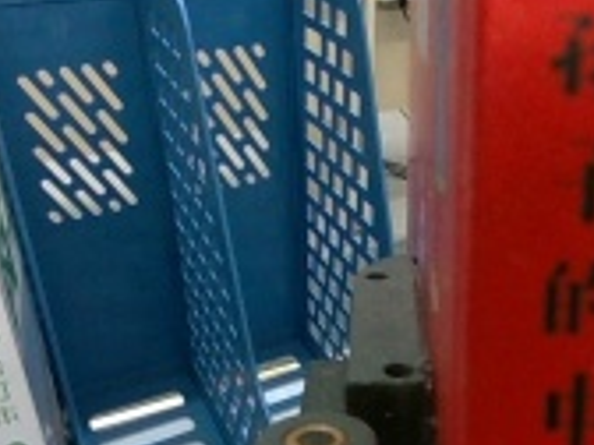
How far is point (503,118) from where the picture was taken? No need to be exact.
I'd say 44 mm.

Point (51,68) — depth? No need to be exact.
412 mm from the camera.

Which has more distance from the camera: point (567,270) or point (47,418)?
Point (47,418) is farther.

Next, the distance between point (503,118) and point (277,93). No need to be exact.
roughly 426 mm

